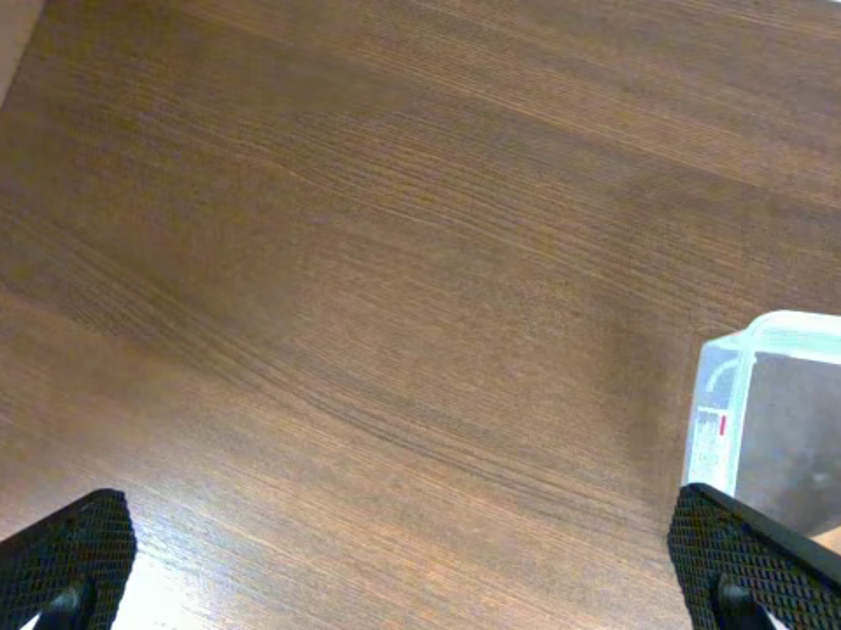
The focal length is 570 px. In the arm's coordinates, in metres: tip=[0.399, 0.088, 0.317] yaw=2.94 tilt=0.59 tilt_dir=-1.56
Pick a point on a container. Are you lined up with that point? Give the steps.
Container: pixel (822, 391)
Where the gripper would land: (464, 416)
Gap right in the picture ≈ 0.245 m
Gap up in the picture ≈ 0.021 m
Picture right, in the arm's axes = (cos(yaw), sin(yaw)) = (cos(2.94), sin(2.94)) = (-0.980, 0.200)
Picture up, in the arm's axes = (-sin(yaw), cos(yaw)) = (-0.200, -0.980)
Move = gap right × picture right + gap up × picture up = 0.245 × (-0.980, 0.200) + 0.021 × (-0.200, -0.980) = (-0.244, 0.028) m
Goal = tip + move = (0.399, 0.088) + (-0.244, 0.028) = (0.155, 0.116) m
Length of the move = √((-0.244)² + 0.028²) = 0.246 m
Lined up (within 0.02 m)? 0.246 ≥ 0.02, so no
